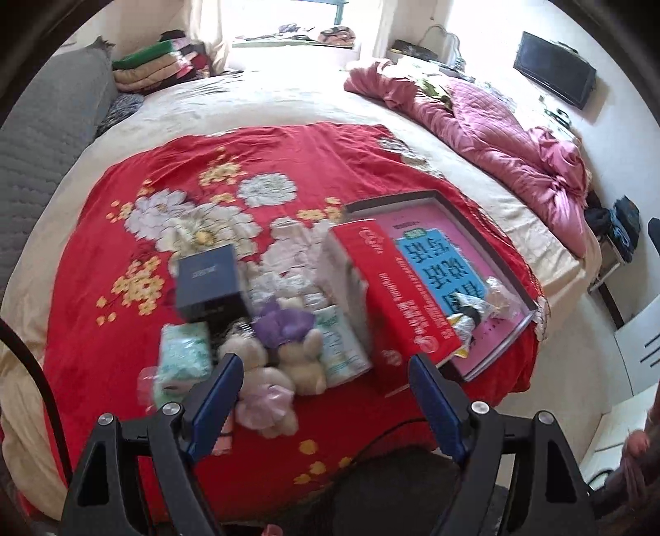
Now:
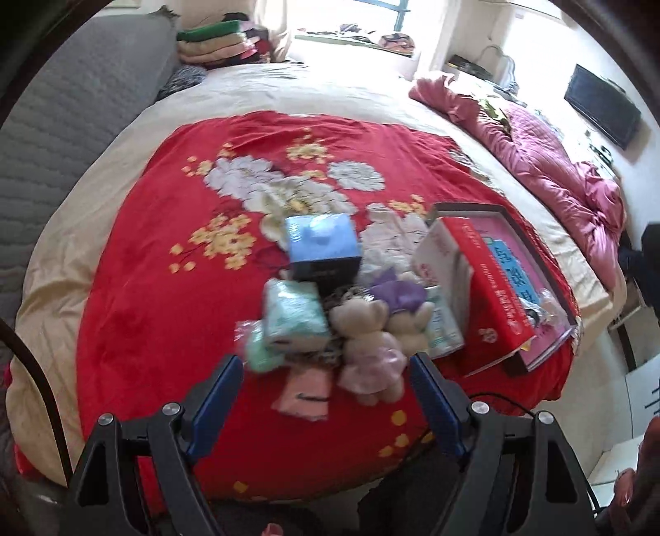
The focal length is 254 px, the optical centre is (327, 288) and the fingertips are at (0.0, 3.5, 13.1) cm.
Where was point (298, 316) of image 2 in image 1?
[180, 363]
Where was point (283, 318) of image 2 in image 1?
[168, 365]
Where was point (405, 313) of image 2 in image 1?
[292, 343]
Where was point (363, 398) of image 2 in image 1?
[261, 432]
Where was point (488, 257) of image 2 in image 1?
[394, 262]
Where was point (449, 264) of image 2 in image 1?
[343, 280]
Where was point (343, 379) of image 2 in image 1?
[238, 415]
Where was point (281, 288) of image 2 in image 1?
[172, 334]
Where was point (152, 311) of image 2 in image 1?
[88, 364]
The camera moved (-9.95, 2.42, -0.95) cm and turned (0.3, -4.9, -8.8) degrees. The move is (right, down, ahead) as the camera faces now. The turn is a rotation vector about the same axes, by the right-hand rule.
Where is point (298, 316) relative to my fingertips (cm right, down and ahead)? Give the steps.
In image 1: (180, 363)
Lens distortion: too large to triangulate
Depth by eye ≈ 21.3 cm
Right of the camera = (x − centre x) × depth / focal length = (298 − 327) × 21.3 / 254 = -2.4 cm
Down from the camera = (y − centre y) × depth / focal length = (316 − 288) × 21.3 / 254 = 2.3 cm
From the fingertips = (right, down, depth) − fingertips = (-2.4, 2.3, 21.3) − (0.0, 3.5, 13.1) = (-2.4, -1.2, 8.2) cm
If I closed now, would that point be between the fingertips? no
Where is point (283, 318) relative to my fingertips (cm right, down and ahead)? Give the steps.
In image 1: (168, 365)
Lens distortion: too large to triangulate
Depth by eye ≈ 21.0 cm
Right of the camera = (x − centre x) × depth / focal length = (283 − 327) × 21.0 / 254 = -3.6 cm
Down from the camera = (y − centre y) × depth / focal length = (318 − 288) × 21.0 / 254 = 2.5 cm
From the fingertips = (right, down, depth) − fingertips = (-3.6, 2.5, 21.0) − (0.0, 3.5, 13.1) = (-3.6, -1.0, 7.9) cm
If I closed now, would that point be between the fingertips? no
